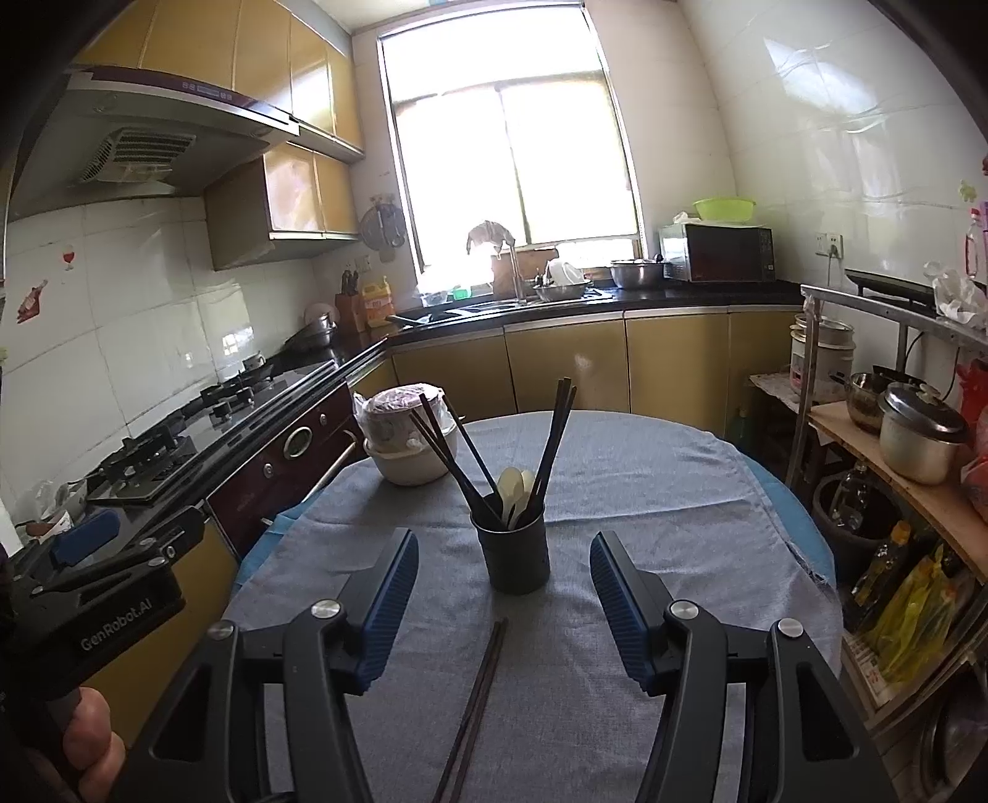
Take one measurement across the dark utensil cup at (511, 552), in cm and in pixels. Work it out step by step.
Physical span ≈ 7.0 cm
Endpoints: (484, 556), (547, 549)
Span in the image = √((547 − 484)² + (556 − 549)²) = 63 px
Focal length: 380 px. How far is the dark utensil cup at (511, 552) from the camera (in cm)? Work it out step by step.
Distance = focal length × physical span / span in the image = 380 × 7.0 / 63 = 42.2 cm
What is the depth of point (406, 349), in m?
1.334
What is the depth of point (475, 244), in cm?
145.1
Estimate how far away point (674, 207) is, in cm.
148.9
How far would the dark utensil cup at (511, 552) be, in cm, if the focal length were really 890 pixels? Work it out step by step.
Distance = focal length × physical span / span in the image = 890 × 7.0 / 63 = 98.9 cm
